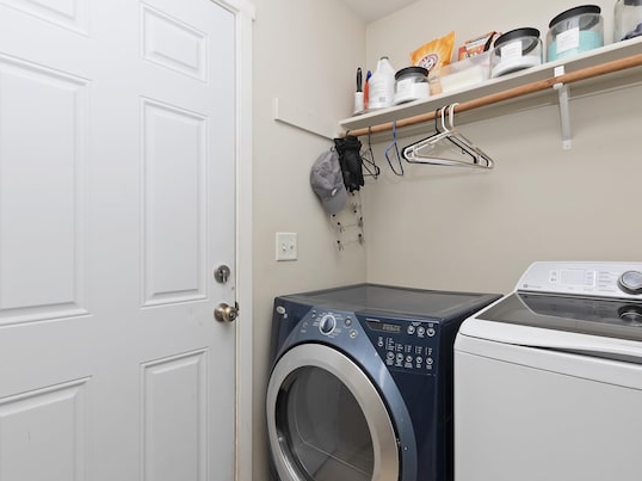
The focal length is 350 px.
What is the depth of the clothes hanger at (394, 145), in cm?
185.0
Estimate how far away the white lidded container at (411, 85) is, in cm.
152.6
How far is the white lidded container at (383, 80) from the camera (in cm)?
163.0
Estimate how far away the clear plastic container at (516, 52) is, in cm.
128.2
